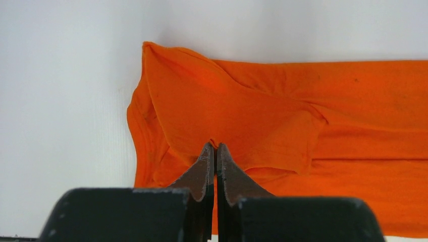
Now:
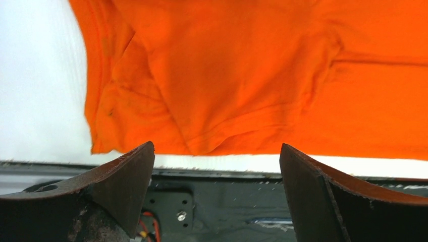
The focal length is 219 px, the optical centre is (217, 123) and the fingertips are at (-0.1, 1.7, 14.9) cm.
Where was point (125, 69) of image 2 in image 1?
[162, 172]
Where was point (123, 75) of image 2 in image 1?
[160, 176]
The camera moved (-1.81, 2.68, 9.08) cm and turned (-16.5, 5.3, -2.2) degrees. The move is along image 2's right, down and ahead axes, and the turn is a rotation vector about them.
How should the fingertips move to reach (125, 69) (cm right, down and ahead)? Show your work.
Match in image 1: (162, 172)
Lens distortion: small
Corrected for the turn = (162, 172) rotated by (16.5, -5.3, 2.2) degrees = (141, 106)
Parallax in y = 106 − 69 = 37 px
Pixels from centre = 106 − 123 = -17 px
Depth = (focal length × move down − pixels from centre × move ahead) ÷ parallax = (219 × 2.68 − (-17) × 9.08) ÷ 37 = (586.92 − (-154.36)) ÷ 37 = 741.28 ÷ 37 = 20.0 cm
Right of the camera = (x − centre x) × depth ÷ focal length = (125 − 217) × 20.0 ÷ 219 = -8.4 cm
Down from the camera = (y − centre y) × depth ÷ focal length = (69 − 123) × 20.0 ÷ 219 = -4.9 cm
From the fingertips = (right, down, depth) − fingertips = (-8.4, -4.9, 20.0) − (-0.1, 1.7, 14.9) = (-8.3, -6.6, 5.1) cm
Would closing now pinch that exact spot? no
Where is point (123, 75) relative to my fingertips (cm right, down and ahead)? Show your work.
Match in image 1: (160, 176)
Lens distortion: small
Corrected for the turn = (160, 176) rotated by (16.5, -5.3, 2.2) degrees = (139, 110)
Parallax in y = 110 − 75 = 35 px
Pixels from centre = 110 − 123 = -13 px
Depth = (focal length × move down − pixels from centre × move ahead) ÷ parallax = (219 × 2.68 − (-13) × 9.08) ÷ 35 = (586.92 − (-118.04)) ÷ 35 = 704.96 ÷ 35 = 20.1 cm
Right of the camera ≈ -8.8 cm
Down from the camera ≈ -4.4 cm
From the fingertips = (right, down, depth) − fingertips = (-8.8, -4.4, 20.1) − (-0.1, 1.7, 14.9) = (-8.7, -6.1, 5.2) cm
Would closing now pinch that exact spot? no
